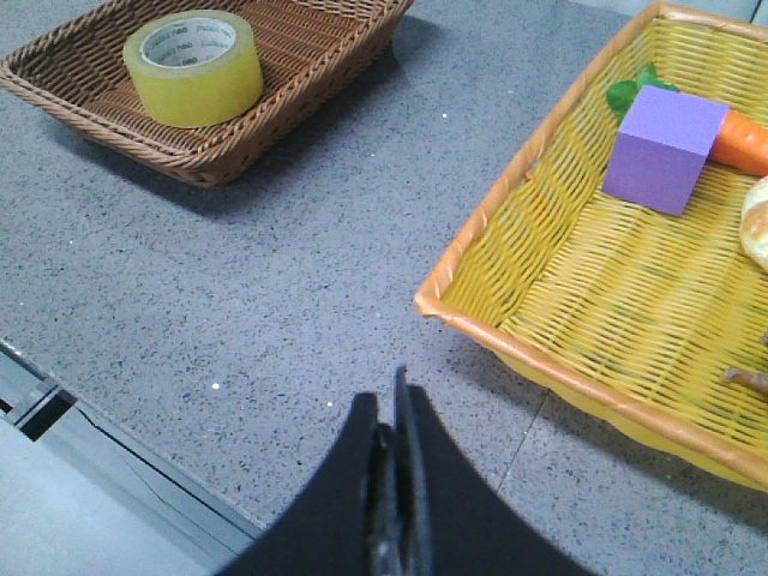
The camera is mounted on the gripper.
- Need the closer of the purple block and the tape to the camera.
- the purple block
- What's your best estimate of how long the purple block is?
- 8.1 cm
